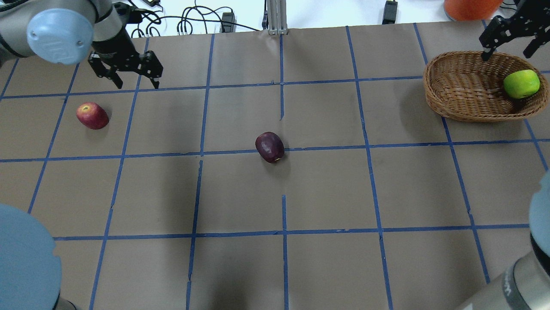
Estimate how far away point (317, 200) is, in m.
0.816
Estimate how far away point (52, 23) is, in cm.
41.5
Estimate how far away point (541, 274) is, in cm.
28.5
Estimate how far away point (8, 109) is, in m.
0.996
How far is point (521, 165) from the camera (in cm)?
82.7
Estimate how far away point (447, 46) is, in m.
1.002
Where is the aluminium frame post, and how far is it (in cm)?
(276, 9), 97.3 cm
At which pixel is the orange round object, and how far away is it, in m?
(460, 10), 1.102 m
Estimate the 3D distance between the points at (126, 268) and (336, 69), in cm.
84.6
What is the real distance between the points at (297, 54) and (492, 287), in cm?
86.5
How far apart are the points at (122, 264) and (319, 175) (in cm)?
57.0
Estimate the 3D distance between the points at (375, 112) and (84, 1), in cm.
76.0
